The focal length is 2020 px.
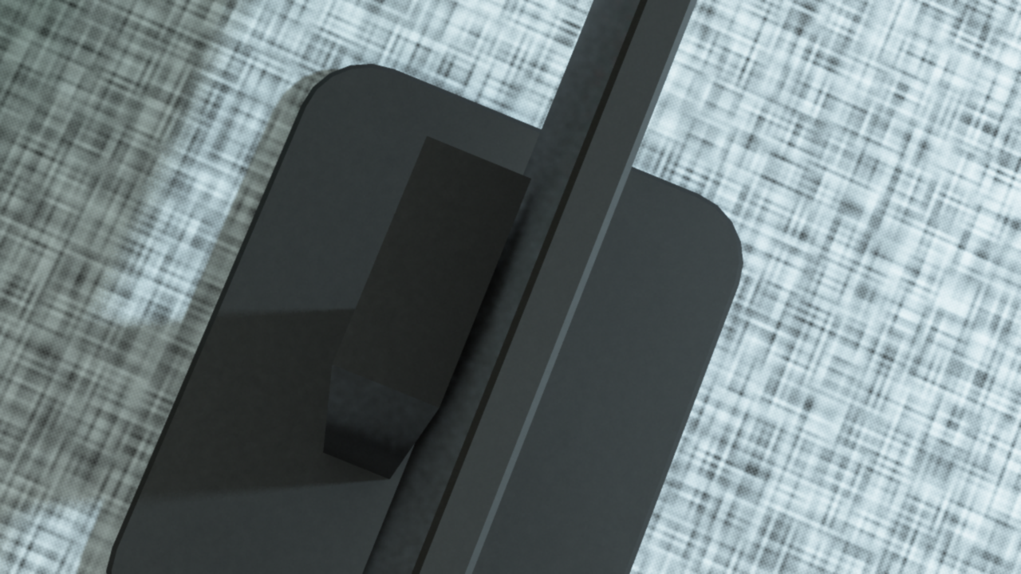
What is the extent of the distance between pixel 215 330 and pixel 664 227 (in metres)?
0.16

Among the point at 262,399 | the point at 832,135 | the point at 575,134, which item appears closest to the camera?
the point at 575,134

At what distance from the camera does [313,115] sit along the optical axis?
72.1 cm

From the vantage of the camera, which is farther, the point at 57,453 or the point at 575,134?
the point at 57,453

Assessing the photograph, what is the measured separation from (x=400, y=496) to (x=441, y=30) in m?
0.26

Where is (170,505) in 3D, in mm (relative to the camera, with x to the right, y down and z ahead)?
(-117, 75, 695)

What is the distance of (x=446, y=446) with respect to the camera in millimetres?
350

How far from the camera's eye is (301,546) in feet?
2.29

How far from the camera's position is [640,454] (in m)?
0.71

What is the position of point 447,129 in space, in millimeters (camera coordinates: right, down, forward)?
(-23, -56, 725)

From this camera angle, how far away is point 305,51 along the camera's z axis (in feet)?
2.41

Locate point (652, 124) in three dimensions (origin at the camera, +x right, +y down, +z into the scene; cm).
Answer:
(5.2, -6.0, 74.3)

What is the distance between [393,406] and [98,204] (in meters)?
0.28

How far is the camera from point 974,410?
0.74 m

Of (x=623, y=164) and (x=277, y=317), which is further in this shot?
(x=277, y=317)

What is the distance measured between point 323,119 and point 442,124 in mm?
42

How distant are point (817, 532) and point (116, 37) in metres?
0.31

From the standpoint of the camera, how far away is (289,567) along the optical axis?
27.40 inches

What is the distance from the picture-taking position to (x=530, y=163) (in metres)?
0.59

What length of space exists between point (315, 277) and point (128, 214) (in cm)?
7.1

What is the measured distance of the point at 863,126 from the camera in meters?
0.75

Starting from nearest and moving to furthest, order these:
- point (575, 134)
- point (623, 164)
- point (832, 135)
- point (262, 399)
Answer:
point (623, 164) → point (575, 134) → point (262, 399) → point (832, 135)
